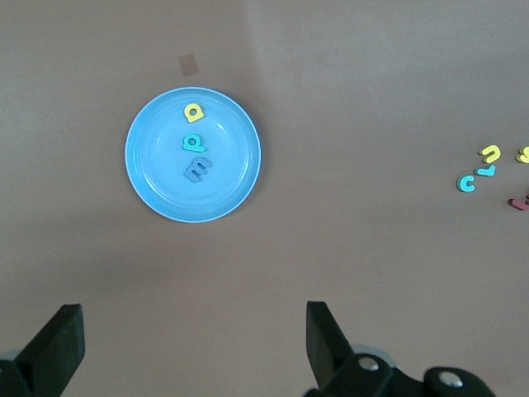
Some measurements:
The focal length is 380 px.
Teleop here, how wide is the blue plate so I can set the jaws? Measure in cm.
Answer: about 19.8 cm
What's the distance to the blue plate from the camera position? Measure in cm.
Answer: about 56.8 cm
